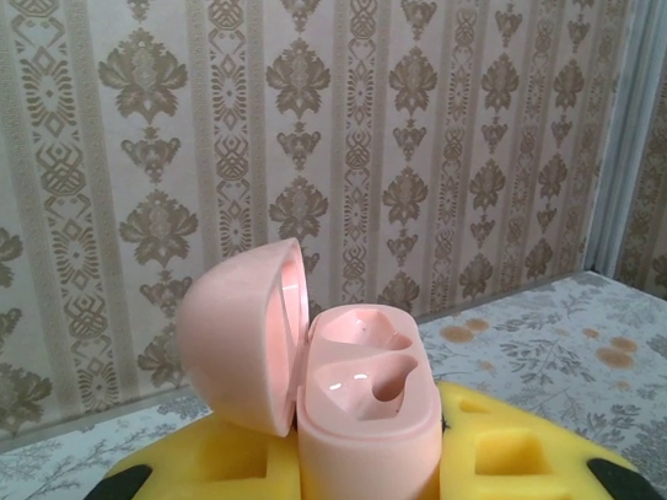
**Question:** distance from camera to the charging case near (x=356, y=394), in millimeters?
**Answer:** About 72 millimeters from the camera.

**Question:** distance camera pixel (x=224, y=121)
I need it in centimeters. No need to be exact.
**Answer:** Around 45 centimeters.

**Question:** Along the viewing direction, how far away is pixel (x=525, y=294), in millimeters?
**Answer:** 692 millimeters or so.

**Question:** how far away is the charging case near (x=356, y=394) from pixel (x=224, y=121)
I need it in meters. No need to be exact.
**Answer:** Close to 0.41 meters.

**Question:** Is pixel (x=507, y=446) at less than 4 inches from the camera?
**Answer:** Yes.

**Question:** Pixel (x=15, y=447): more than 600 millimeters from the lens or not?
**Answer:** No.

